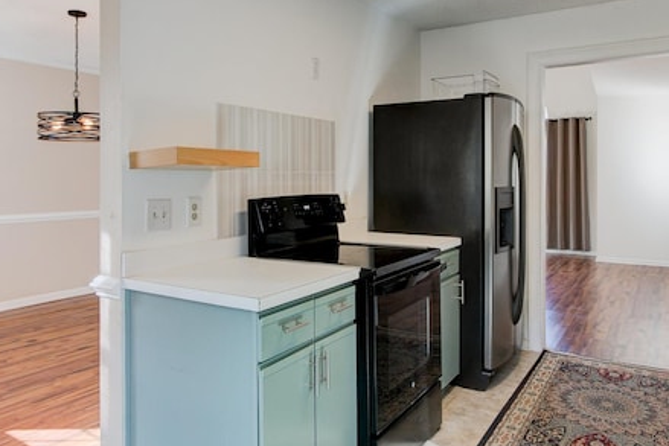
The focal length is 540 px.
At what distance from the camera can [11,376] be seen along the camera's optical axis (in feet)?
10.9

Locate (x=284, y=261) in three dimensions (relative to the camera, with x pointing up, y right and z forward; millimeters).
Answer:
(-162, -221, 2326)

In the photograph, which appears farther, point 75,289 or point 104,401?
point 75,289

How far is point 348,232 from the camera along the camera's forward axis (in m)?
3.36

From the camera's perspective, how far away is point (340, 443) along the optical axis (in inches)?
79.3

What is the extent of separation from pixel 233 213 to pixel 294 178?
507 millimetres

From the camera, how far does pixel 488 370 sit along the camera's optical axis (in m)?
3.25

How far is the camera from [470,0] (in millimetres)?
3535

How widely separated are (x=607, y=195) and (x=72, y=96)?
739 centimetres

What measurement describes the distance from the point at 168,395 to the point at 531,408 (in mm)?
2019

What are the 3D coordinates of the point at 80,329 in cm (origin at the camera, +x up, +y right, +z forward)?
(-89, -212, 439)

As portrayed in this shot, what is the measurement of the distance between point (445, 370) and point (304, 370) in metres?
1.47

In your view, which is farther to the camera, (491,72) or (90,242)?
(90,242)

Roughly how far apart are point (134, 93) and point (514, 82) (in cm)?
294

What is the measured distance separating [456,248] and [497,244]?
0.96 ft

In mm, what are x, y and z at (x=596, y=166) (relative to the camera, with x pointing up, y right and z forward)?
(865, 3933, 8448)

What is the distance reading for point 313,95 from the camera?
2.98 m

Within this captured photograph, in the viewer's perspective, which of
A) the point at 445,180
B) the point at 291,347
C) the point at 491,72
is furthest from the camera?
the point at 491,72

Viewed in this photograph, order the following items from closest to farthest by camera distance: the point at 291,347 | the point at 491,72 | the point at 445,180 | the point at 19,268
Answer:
the point at 291,347, the point at 445,180, the point at 491,72, the point at 19,268

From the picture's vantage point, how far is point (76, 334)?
4260mm

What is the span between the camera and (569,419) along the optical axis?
2.86 m

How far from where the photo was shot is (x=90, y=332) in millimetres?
4329

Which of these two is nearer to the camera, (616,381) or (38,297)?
(616,381)
